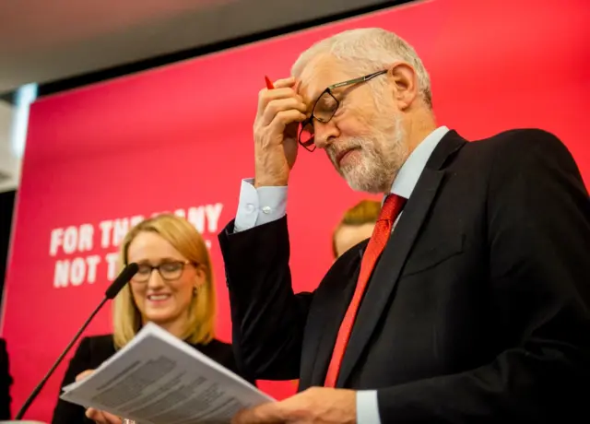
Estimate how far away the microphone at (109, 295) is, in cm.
160.9
